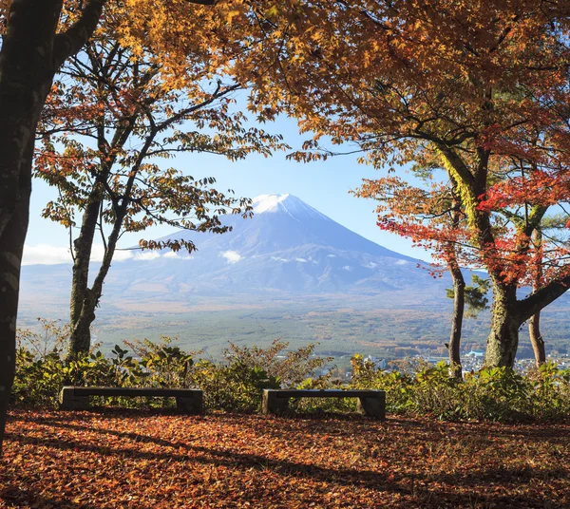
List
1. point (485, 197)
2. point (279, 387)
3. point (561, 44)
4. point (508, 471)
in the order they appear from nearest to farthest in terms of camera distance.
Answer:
1. point (508, 471)
2. point (279, 387)
3. point (561, 44)
4. point (485, 197)

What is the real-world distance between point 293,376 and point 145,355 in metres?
3.08

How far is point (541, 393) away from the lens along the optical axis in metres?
7.36

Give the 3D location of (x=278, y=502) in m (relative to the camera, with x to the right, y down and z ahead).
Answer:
(-0.04, 1.67, 3.38)

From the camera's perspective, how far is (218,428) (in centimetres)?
545

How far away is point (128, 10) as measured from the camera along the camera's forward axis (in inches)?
278

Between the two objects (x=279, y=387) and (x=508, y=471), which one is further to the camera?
(x=279, y=387)

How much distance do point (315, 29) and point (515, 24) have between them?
11.0 feet

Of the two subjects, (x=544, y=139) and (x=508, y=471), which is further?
(x=544, y=139)

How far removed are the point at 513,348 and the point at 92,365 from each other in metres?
7.91

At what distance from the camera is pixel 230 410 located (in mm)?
6820

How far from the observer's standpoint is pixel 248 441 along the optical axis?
16.1ft

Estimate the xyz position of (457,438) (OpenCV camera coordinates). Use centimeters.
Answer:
(186, 198, 542)

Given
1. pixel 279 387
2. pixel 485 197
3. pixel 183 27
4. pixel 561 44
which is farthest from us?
pixel 485 197

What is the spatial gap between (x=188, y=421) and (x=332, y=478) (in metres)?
2.53

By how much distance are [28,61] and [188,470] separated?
10.1 ft

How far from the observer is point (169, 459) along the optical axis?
4.20 meters

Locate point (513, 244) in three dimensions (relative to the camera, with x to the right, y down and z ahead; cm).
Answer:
(437, -19, 962)

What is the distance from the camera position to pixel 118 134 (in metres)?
9.71

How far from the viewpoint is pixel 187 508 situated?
127 inches

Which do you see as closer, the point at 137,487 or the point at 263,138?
the point at 137,487

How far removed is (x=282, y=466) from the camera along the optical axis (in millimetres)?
4098

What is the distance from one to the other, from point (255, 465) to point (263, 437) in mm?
1017
